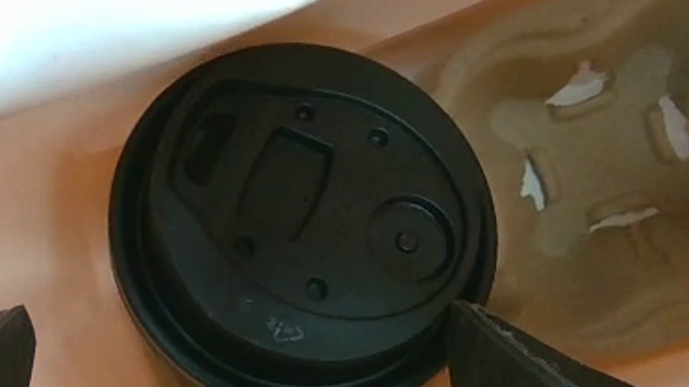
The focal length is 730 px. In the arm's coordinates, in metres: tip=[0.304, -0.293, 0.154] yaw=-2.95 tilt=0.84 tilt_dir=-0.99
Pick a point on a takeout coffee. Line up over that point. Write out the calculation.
Takeout coffee: at (300, 241)
Spot straight below the gripper: (238, 324)
Gap right in the image ≈ 0.009 m
Gap up in the image ≈ 0.016 m
Image right, in the arm's axes = (cos(yaw), sin(yaw)) = (cos(-2.95), sin(-2.95)) = (-0.982, -0.190)
Image up, in the arm's axes = (-sin(yaw), cos(yaw)) = (0.190, -0.982)
Move = gap right · image right + gap up · image up = 0.009 · (-0.982, -0.190) + 0.016 · (0.190, -0.982) = (-0.006, -0.017) m
New position = tip + move = (0.304, -0.293) + (-0.006, -0.017) = (0.298, -0.310) m
Distance to move = √((-0.006)² + (-0.017)²) = 0.018 m
Already lined up (within 0.02 m)? 0.018 < 0.02, so yes
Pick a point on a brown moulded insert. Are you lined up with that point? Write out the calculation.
Brown moulded insert: at (643, 158)
Spot straight below the gripper: (238, 324)
Gap right in the image ≈ 0.080 m
Gap up in the image ≈ 0.032 m
Image right, in the arm's axes = (cos(yaw), sin(yaw)) = (cos(-2.95), sin(-2.95)) = (-0.982, -0.190)
Image up, in the arm's axes = (-sin(yaw), cos(yaw)) = (0.190, -0.982)
Move = gap right · image right + gap up · image up = 0.080 · (-0.982, -0.190) + 0.032 · (0.190, -0.982) = (-0.072, -0.047) m
New position = tip + move = (0.304, -0.293) + (-0.072, -0.047) = (0.232, -0.340) m
Distance to move = √((-0.072)² + (-0.047)²) = 0.086 m
Lined up (within 0.02 m)? 0.086 ≥ 0.02, so no
